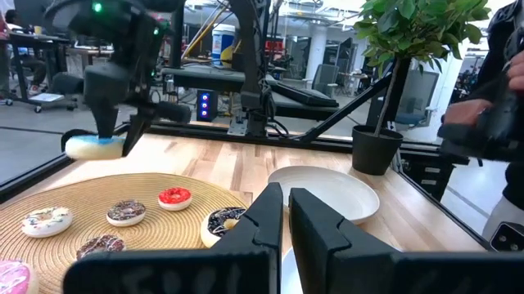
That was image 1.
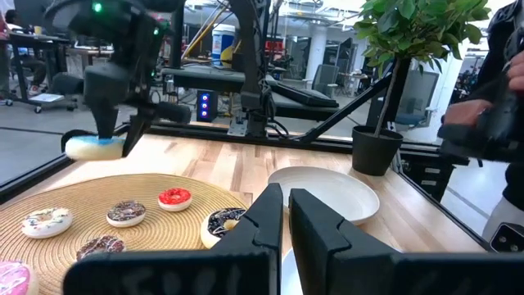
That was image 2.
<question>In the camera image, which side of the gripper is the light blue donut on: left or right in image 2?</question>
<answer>left</answer>
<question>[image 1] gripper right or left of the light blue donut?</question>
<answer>right</answer>
